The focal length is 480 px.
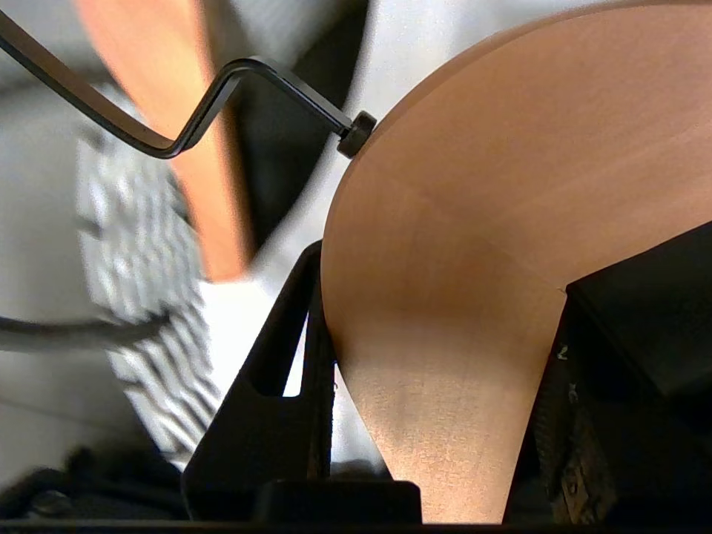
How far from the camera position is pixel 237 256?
0.650 ft

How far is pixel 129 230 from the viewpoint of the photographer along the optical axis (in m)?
0.23

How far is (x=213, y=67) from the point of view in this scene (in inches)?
6.67

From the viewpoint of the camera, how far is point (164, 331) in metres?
0.25

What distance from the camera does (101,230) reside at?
219mm

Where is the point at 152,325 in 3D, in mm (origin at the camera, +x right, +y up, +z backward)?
(-101, -29, -246)

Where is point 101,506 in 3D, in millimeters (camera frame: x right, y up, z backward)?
(-248, -235, -485)

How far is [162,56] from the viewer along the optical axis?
0.531 ft

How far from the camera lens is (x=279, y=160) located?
190 mm

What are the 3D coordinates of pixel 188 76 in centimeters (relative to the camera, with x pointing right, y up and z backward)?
(-5.6, 6.5, -16.6)

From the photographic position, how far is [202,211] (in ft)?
0.62

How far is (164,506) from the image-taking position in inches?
19.67
